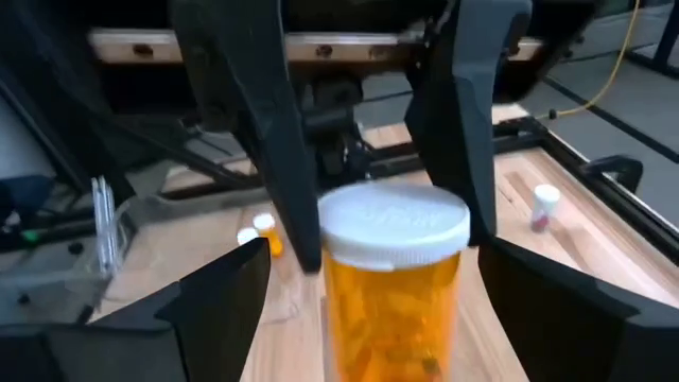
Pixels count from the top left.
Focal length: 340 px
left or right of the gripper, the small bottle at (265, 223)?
left

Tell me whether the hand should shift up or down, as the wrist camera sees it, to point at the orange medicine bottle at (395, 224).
up

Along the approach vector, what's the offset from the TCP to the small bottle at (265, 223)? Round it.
33 cm

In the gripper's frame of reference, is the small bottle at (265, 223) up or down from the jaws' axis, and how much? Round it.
15 cm down

